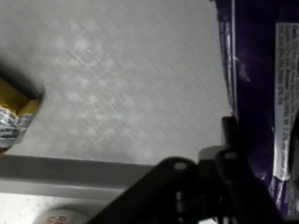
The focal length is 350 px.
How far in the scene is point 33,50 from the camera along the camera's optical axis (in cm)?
22.5

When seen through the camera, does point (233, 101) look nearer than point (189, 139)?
Yes

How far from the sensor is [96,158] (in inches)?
9.76

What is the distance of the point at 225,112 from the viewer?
224mm

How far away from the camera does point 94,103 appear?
233 mm

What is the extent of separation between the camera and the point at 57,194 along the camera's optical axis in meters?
0.244

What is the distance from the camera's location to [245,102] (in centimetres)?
14.2

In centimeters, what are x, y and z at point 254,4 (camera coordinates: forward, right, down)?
(12.8, 4.0, -4.1)

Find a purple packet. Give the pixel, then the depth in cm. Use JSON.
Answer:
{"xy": [256, 53], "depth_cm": 13.3}

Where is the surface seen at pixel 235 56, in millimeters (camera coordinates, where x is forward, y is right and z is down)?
(137, 35, -22)

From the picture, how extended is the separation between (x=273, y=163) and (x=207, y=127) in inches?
3.35

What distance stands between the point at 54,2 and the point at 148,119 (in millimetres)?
91

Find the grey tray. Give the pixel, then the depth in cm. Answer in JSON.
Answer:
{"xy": [118, 77], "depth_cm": 22.5}

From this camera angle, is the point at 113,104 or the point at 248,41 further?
the point at 113,104

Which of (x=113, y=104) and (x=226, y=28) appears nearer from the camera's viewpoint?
(x=226, y=28)

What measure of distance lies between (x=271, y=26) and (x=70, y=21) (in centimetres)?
12.9

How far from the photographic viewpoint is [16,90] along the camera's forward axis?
0.744 ft

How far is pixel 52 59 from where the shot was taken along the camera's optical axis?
226 millimetres
